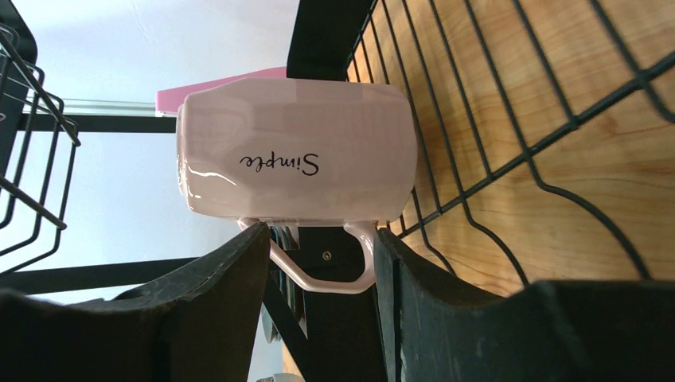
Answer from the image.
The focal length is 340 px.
Q1. Treated as a south-up map, would the pink-white mug lie to the north of the handle?
A) yes B) no
A1. B)

Q2. In a y-up frame laid over the photo, is the y component of the offset vector from the pink-white mug toward the handle negative or positive?
A) negative B) positive
A2. A)

